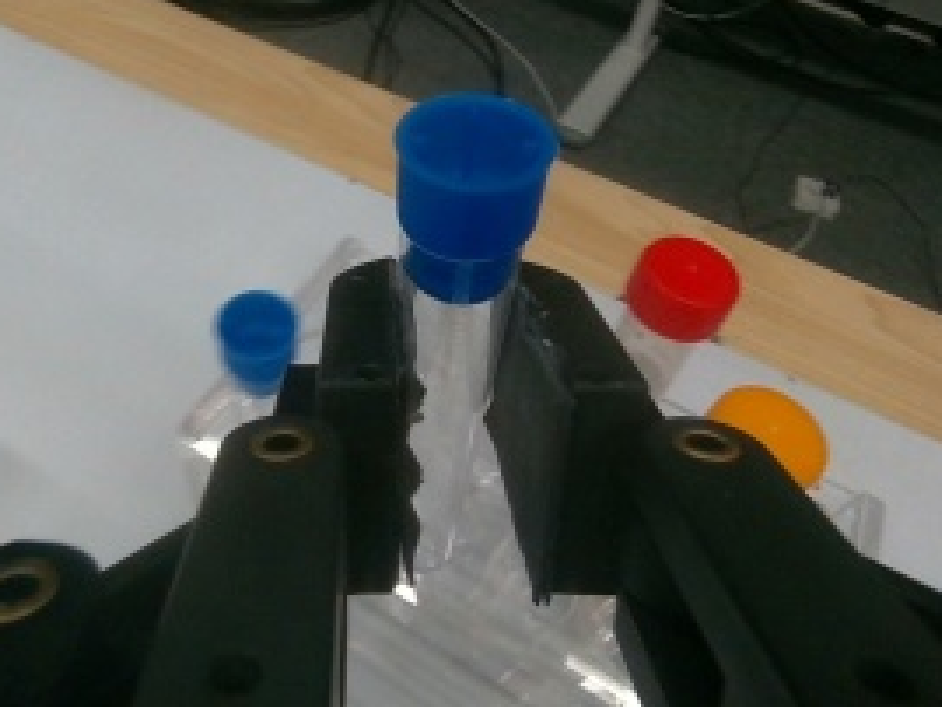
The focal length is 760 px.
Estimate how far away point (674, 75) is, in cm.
157.7
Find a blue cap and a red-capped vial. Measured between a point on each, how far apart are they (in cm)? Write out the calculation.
Blue cap: pixel (474, 141), depth: about 6.8 cm
Red-capped vial: pixel (681, 295), depth: about 15.0 cm
Offset across the image: about 5.4 cm
Depth offset = 15.0 - 6.8 = 8.2 cm
Distance = sqrt(offset across the image^2 + depth offset^2) = sqrt(5.4^2 + 8.2^2) = 9.8 cm
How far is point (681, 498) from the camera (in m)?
0.062
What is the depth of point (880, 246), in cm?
128.6
